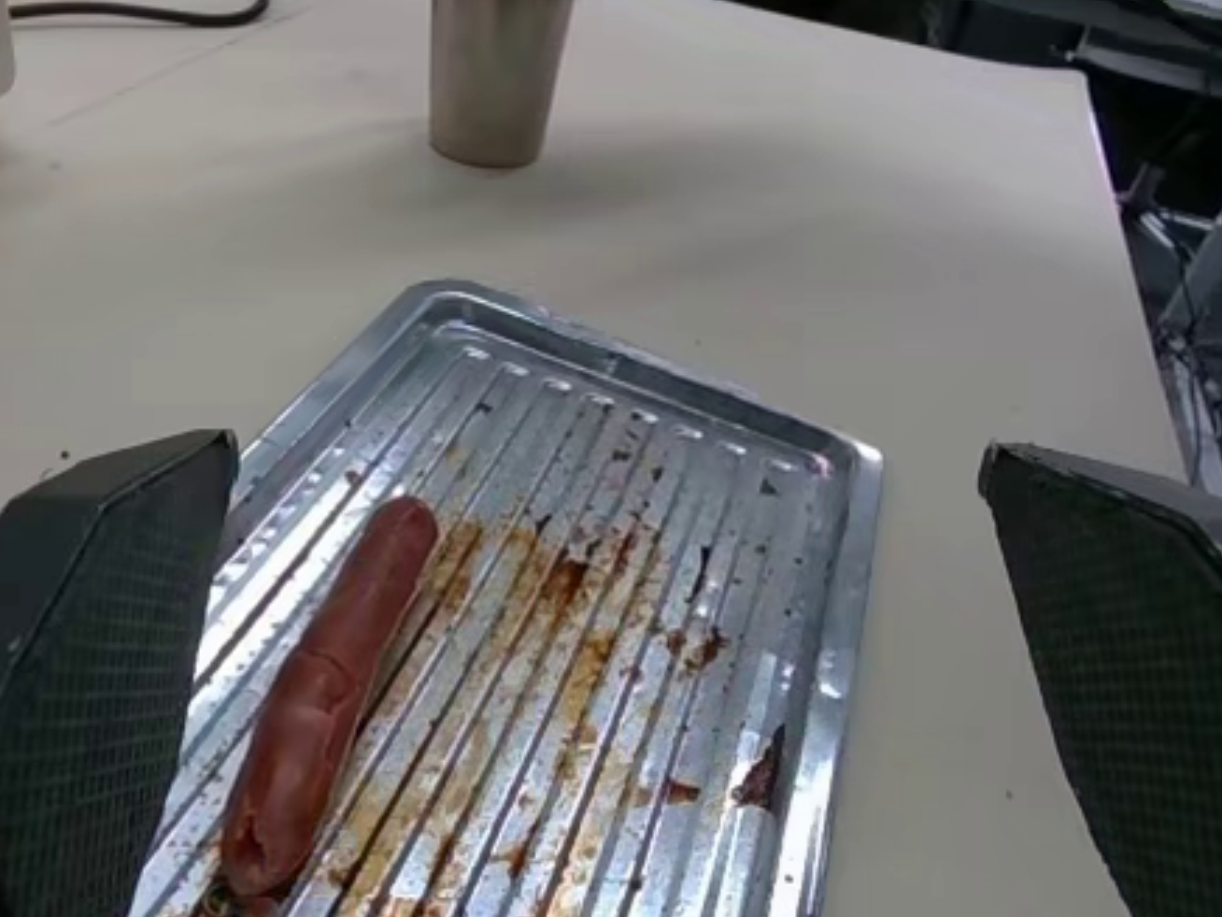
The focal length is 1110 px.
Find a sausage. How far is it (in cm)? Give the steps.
Position in the image: (326, 685)
Edges: (273, 685), (361, 721)
Size in the image = sqrt((361 - 273)**2 + (721 - 685)**2) = 95 px
Physical size ~ 1.8 cm
Distance = focal length * physical size / size in the image = 1110 * 1.8 / 95 = 21.0 cm
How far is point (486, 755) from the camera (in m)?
0.21
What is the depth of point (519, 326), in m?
0.33
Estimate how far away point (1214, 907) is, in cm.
6.9
